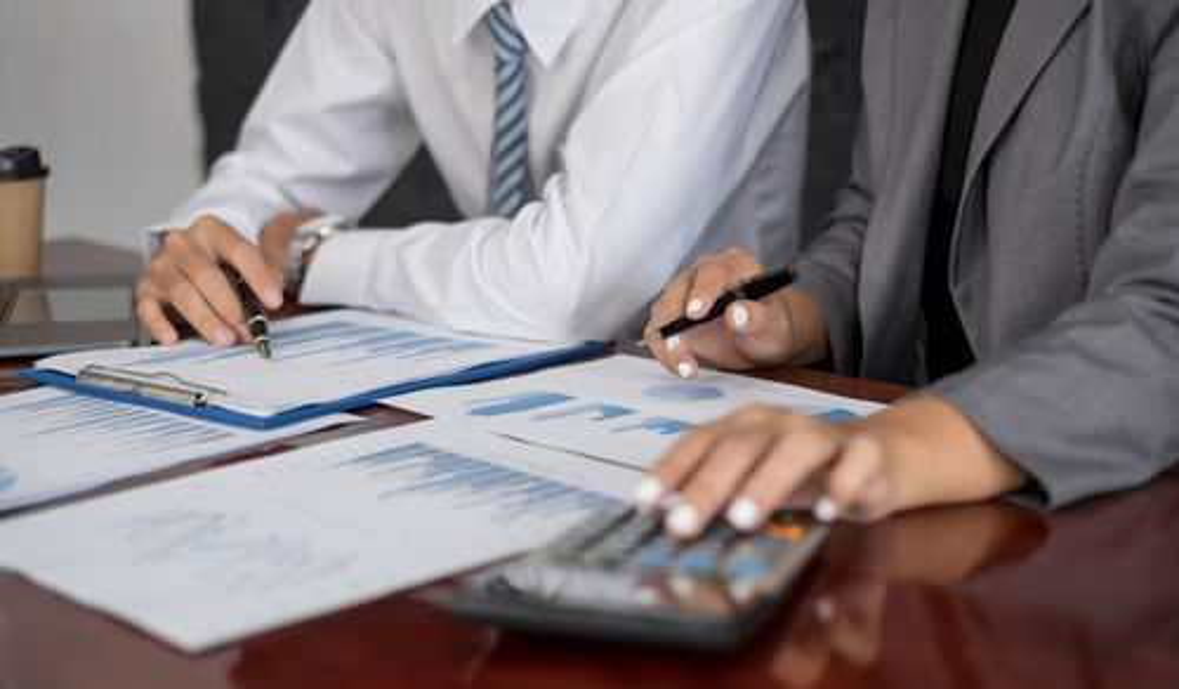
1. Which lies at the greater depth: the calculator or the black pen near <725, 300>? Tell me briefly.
That would be the black pen.
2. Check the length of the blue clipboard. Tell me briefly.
Around 371 mm, longest side.
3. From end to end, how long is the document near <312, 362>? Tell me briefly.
354 mm, roughly.
